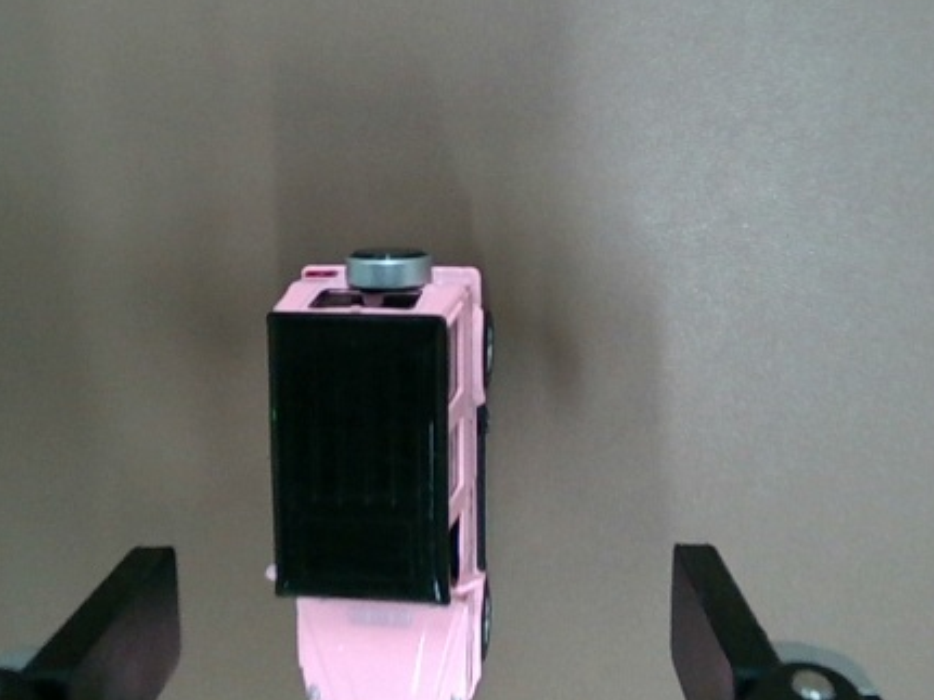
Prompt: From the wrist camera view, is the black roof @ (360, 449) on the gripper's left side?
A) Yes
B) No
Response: A

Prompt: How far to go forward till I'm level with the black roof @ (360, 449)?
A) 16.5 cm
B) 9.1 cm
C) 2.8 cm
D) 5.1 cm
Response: C

